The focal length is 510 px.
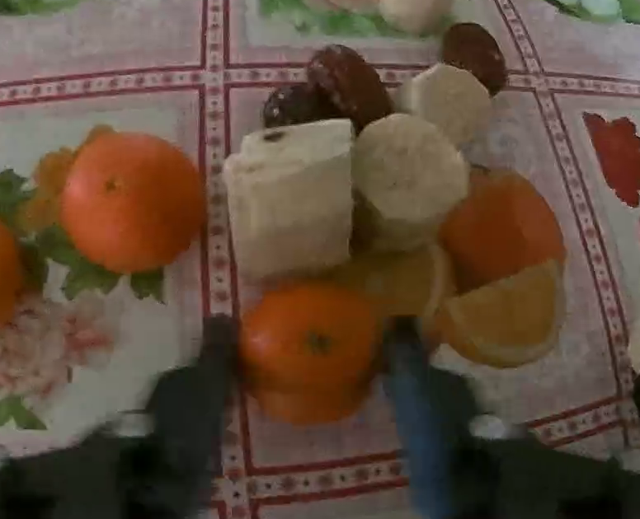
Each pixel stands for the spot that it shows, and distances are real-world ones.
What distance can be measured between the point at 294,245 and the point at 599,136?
0.133 metres

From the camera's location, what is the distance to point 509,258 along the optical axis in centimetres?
14.7

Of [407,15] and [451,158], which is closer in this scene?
[451,158]

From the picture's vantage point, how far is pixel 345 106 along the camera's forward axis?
13.8cm

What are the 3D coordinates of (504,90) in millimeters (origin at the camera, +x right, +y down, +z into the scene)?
(68, -61, 169)

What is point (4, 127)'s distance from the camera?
138 mm

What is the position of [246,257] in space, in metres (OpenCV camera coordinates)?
(-0.017, 0.000, 0.114)

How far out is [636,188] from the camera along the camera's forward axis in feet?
0.538

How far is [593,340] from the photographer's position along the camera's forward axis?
0.142 metres

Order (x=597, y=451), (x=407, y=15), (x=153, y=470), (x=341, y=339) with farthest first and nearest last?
(x=407, y=15) > (x=597, y=451) > (x=341, y=339) > (x=153, y=470)

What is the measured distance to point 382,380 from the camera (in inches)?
5.12

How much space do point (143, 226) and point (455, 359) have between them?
3.49 inches

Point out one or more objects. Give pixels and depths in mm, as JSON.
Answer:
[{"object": "small real tangerine", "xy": [309, 349], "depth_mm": 104}, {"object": "tabletop", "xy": [120, 44], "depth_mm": 153}]

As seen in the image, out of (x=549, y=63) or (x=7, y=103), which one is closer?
(x=7, y=103)

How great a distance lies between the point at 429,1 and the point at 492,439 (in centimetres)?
13.8

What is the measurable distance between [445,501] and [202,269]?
3.46 inches

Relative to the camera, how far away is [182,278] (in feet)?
0.434

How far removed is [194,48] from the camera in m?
0.156
